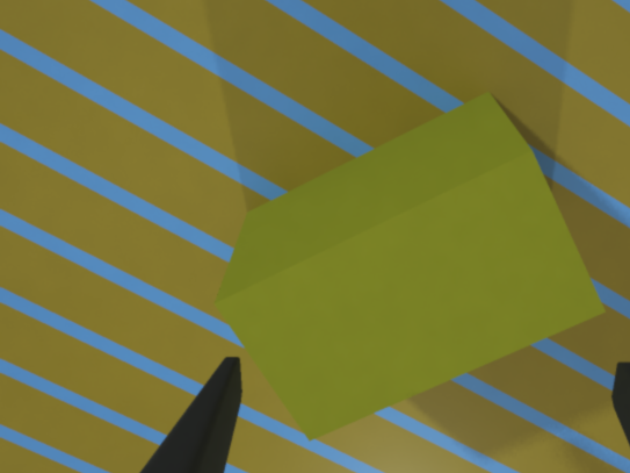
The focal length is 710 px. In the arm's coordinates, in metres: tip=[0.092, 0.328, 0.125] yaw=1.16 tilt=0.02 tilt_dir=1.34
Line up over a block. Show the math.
Block: pixel (404, 270)
Spot straight below the gripper: (413, 282)
Gap right in the image ≈ -0.002 m
Gap up in the image ≈ 0.004 m
Image right, in the arm's axes = (cos(yaw), sin(yaw)) = (cos(1.16), sin(1.16)) = (0.399, 0.917)
Image up, in the arm's axes = (-sin(yaw), cos(yaw)) = (-0.917, 0.399)
Move = gap right × image right + gap up × image up = -0.002 × (0.399, 0.917) + 0.004 × (-0.917, 0.399) = (-0.004, 0.000) m
Target = tip + move = (0.092, 0.328) + (-0.004, 0.000) = (0.088, 0.328) m
Length of the move = √((-0.004)² + 0.000²) = 0.004 m
Lined up to begin with (within 0.02 m)? 0.004 < 0.02, so yes
